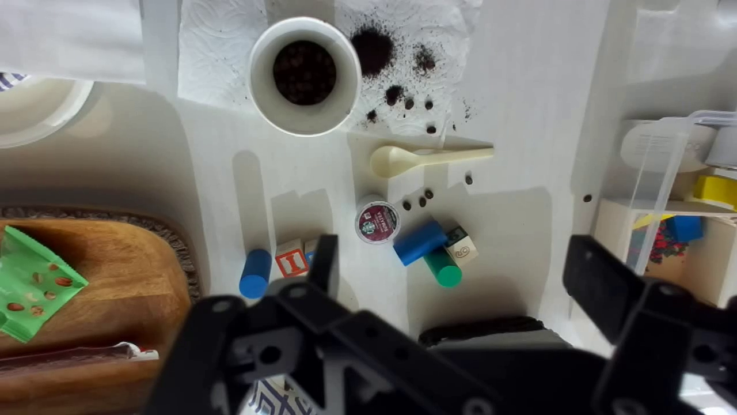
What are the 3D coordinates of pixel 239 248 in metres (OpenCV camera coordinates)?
(-0.152, 0.044, 0.483)

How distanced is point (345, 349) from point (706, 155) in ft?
1.983

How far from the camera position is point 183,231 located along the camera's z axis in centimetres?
41.9

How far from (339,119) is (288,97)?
0.101 metres

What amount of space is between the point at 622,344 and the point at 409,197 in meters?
0.406

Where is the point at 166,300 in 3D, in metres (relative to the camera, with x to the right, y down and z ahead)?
(-0.230, 0.102, 0.474)

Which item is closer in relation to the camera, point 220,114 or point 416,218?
point 220,114

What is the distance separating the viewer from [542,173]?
0.505 m

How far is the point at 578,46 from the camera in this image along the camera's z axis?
461 mm

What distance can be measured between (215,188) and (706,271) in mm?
596

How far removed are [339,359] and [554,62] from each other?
467 mm

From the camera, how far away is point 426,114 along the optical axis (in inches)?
18.14

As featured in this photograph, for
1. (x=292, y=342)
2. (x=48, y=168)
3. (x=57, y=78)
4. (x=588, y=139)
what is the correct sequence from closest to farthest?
1. (x=292, y=342)
2. (x=57, y=78)
3. (x=48, y=168)
4. (x=588, y=139)

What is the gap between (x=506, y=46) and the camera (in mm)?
450

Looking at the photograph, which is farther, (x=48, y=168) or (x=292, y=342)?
(x=48, y=168)

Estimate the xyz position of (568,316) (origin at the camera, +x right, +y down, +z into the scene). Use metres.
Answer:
(0.270, 0.147, 0.583)

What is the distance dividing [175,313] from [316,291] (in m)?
0.429

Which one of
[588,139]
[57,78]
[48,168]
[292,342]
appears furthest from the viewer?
[588,139]

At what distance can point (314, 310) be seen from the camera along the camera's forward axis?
10.8 centimetres

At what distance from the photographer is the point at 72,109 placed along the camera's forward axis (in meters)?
0.400

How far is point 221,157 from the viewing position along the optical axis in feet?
1.462

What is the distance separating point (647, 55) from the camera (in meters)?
0.475

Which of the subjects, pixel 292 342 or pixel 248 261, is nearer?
pixel 292 342
